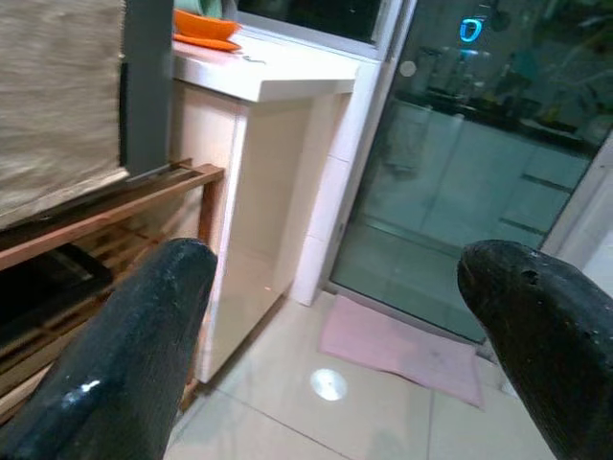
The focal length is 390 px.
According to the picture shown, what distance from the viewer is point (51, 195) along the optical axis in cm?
44.2

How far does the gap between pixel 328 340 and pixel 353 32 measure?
0.902 m

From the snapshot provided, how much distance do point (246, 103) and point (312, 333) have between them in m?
0.792

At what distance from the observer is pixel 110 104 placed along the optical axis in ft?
1.572

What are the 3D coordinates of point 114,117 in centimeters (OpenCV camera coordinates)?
(-24.5, -14.0, 49.0)

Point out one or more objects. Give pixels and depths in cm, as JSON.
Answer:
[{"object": "orange bowl", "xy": [202, 23], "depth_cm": 86.3}]

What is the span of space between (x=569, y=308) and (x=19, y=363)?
0.633m

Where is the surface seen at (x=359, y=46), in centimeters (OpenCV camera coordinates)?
(14.3, -48.6, 103.6)

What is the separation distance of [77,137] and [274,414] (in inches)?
30.98

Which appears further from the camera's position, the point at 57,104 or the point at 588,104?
the point at 588,104

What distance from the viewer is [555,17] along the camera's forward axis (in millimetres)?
942

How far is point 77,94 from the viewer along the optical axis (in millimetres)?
434

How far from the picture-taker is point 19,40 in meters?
0.365

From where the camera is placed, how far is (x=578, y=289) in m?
0.069

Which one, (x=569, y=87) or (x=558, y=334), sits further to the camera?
(x=569, y=87)

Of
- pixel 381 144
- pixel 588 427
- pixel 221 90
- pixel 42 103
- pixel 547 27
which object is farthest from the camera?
pixel 381 144

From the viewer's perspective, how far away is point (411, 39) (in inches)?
41.80

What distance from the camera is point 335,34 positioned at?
1.067m
